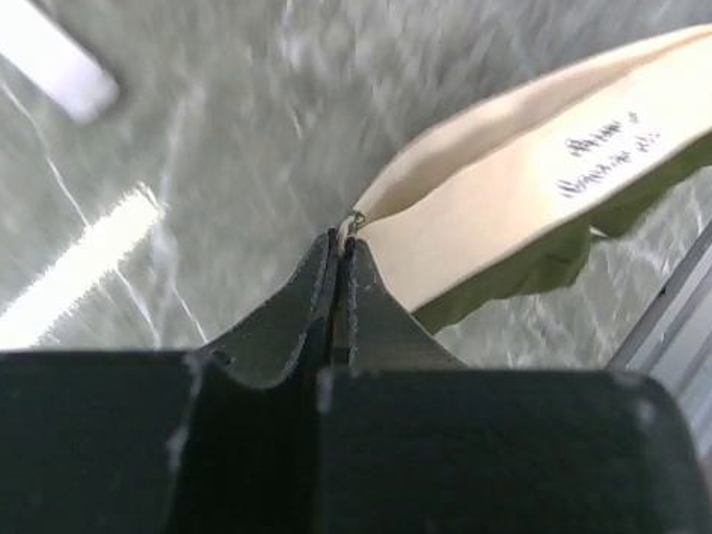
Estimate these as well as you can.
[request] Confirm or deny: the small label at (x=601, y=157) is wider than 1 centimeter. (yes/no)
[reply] Yes
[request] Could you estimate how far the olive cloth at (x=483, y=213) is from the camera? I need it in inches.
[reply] I'd estimate 7.2 inches.
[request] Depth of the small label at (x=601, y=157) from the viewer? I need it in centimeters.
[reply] Its depth is about 21.3 centimeters.
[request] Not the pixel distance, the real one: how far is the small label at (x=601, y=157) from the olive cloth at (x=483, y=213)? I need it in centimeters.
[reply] Best guess: 6.0 centimeters.
